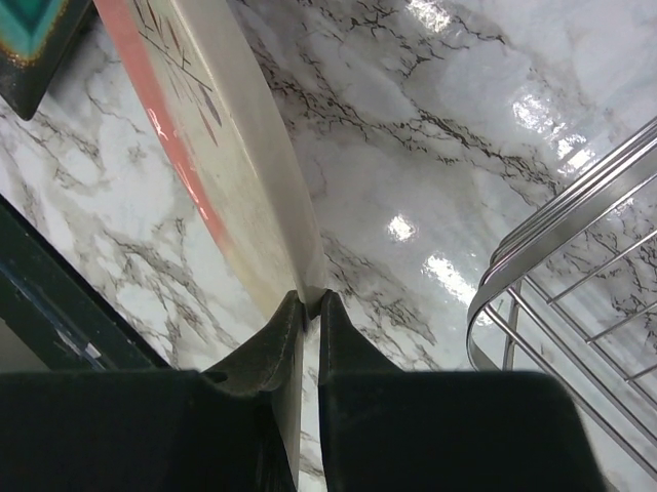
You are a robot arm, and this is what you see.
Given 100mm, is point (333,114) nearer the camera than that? No.
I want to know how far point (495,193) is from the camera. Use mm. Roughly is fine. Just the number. 225
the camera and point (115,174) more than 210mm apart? Yes.
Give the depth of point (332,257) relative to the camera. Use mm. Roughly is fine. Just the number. 273
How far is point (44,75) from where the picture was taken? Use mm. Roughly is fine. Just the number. 271
